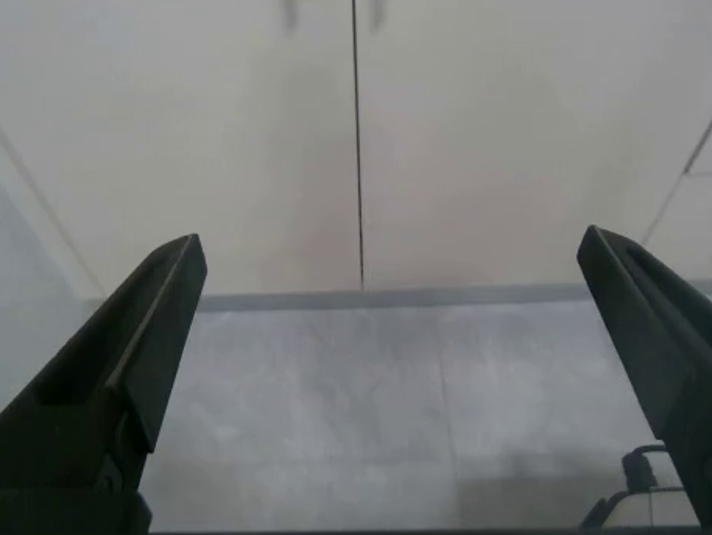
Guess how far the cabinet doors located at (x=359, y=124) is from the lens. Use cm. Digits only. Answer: 56.1
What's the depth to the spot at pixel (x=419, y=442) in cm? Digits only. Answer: 77.3
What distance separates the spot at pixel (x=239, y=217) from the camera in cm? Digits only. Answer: 66.3
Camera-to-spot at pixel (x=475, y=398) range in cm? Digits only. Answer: 81.8
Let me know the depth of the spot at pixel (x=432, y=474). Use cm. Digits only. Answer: 74.2
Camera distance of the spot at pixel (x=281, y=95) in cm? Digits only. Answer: 53.0
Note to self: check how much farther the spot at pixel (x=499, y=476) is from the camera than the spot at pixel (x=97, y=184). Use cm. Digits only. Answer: 13.0
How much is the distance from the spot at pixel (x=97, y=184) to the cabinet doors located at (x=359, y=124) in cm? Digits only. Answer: 32.6
